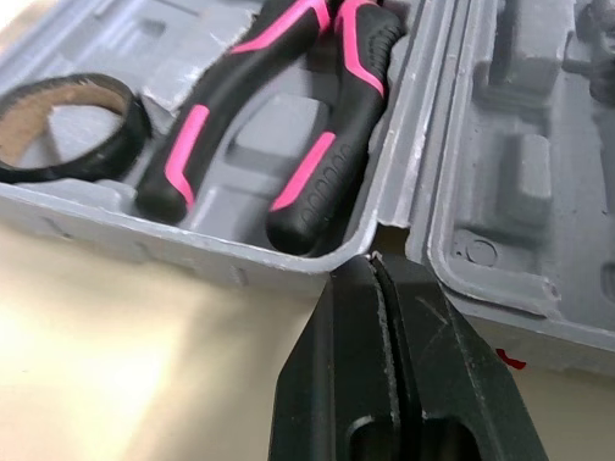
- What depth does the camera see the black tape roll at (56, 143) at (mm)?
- 130 millimetres
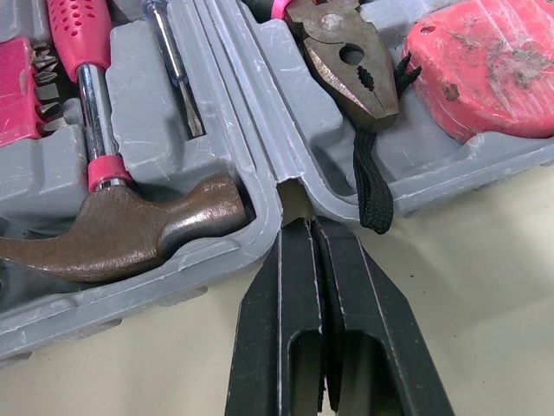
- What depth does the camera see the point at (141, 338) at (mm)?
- 101 millimetres
